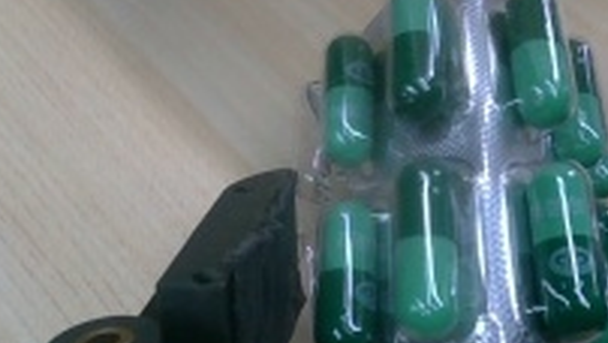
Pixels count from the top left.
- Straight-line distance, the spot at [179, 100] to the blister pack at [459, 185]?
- 7.6 cm
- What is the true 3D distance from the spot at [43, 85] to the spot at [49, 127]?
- 1.1 cm
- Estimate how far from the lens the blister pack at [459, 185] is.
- 8.1 cm
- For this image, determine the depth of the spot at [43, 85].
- 14.6 cm
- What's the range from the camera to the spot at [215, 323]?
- 7.0 cm
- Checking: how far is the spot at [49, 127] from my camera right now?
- 14.1 cm
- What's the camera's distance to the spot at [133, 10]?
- 15.2 cm
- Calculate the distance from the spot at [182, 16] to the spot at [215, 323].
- 9.6 cm
